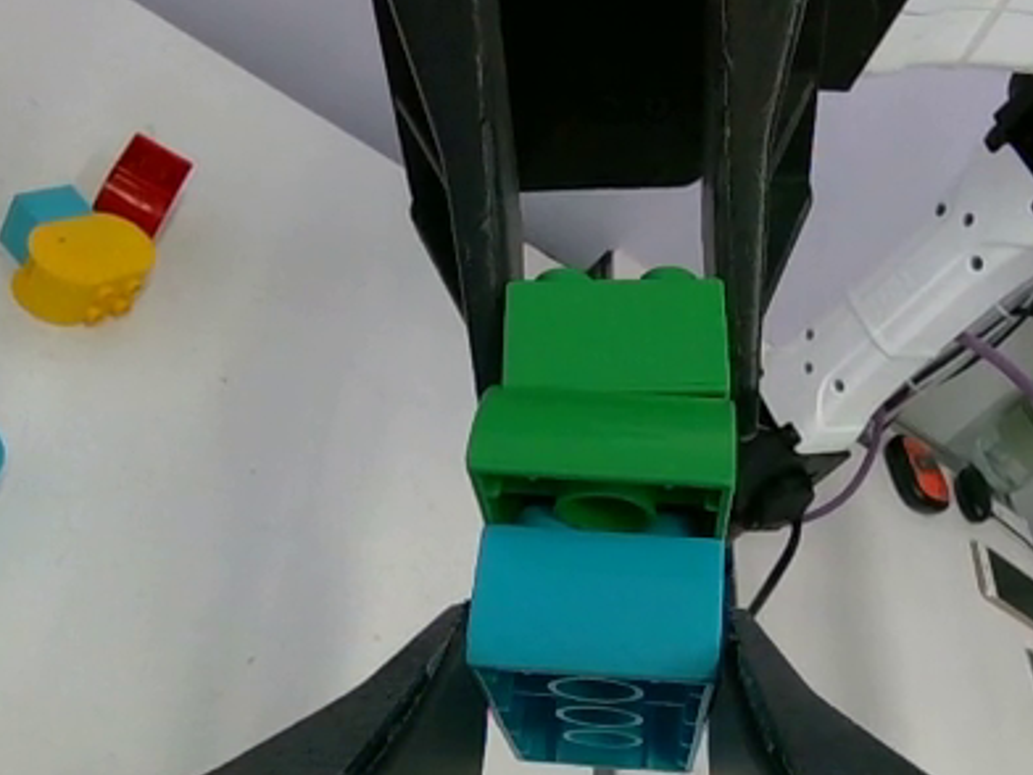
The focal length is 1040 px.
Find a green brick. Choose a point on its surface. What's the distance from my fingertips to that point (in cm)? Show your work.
Where the fingertips would meet: pixel (595, 624), depth: about 14.9 cm
Green brick: pixel (631, 457), depth: about 12.6 cm
Ahead = object depth - fingertip depth = 12.6 - 14.9 = -2.3 cm
Right of the fingertips: about 0.5 cm
Down from the fingertips: about -2.3 cm
Total distance = sqrt(ahead^2 + right^2 + down^2) = sqrt((-2.3)^2 + 0.5^2 + (-2.3)^2) = 3.3 cm
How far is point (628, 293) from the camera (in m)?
0.15
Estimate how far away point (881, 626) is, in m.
0.85
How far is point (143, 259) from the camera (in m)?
0.51
